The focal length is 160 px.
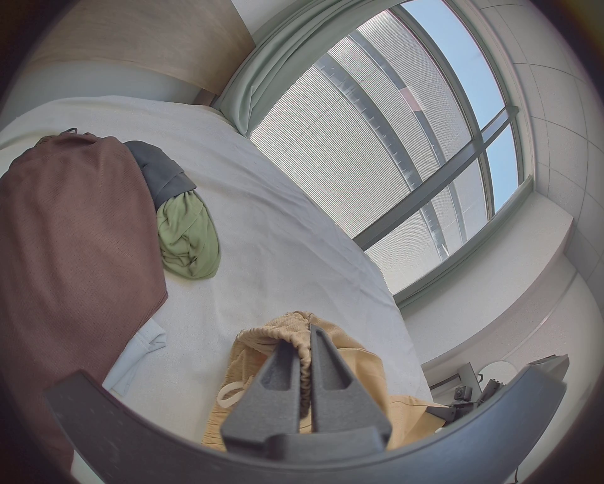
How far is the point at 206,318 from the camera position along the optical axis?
0.598 ft

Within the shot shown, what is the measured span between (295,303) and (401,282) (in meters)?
1.942

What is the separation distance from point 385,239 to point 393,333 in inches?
37.17

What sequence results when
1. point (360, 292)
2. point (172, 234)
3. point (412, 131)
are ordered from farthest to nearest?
point (412, 131) > point (360, 292) > point (172, 234)

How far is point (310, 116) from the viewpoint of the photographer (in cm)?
91.8

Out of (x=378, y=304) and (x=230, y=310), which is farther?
(x=378, y=304)

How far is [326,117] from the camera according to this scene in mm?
925

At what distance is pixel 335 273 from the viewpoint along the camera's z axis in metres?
0.596

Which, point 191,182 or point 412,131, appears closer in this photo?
point 191,182

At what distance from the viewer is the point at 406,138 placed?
1.017 metres

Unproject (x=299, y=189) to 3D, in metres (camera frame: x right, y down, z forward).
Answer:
(-0.013, -0.347, 1.049)

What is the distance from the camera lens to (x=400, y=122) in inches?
37.05

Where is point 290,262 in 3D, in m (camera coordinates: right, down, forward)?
(-0.029, 0.050, 0.413)

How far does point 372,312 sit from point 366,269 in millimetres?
458

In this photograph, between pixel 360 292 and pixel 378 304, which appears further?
pixel 378 304

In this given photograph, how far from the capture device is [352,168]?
115.5 centimetres

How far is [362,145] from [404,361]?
1.345 meters

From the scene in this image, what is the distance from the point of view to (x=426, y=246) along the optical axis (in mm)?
1504

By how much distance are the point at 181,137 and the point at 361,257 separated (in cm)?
124.3

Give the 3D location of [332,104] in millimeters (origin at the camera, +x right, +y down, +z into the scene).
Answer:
(202, -913, 875)

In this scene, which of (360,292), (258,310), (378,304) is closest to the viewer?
(258,310)

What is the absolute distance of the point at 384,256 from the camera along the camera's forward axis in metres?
1.546

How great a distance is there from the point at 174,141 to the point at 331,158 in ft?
3.365
